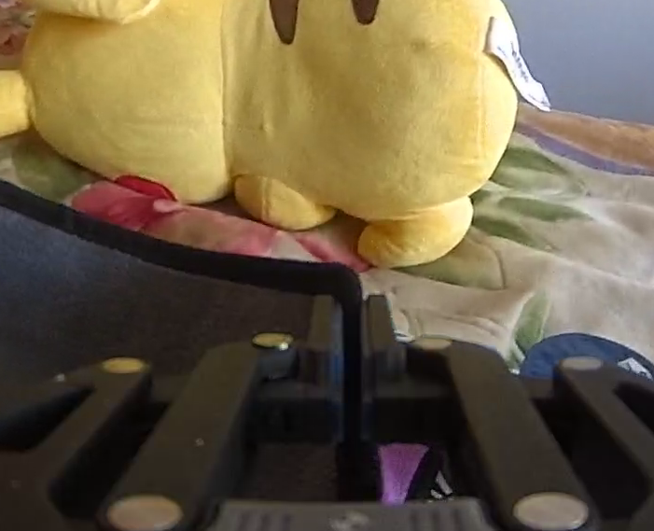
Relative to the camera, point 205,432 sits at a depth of 0.075 m.
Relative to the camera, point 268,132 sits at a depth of 0.439 m.
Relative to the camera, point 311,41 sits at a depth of 0.418 m.
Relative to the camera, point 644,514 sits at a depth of 0.057 m.
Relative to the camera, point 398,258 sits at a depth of 0.452 m.
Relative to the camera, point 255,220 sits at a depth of 0.471 m.
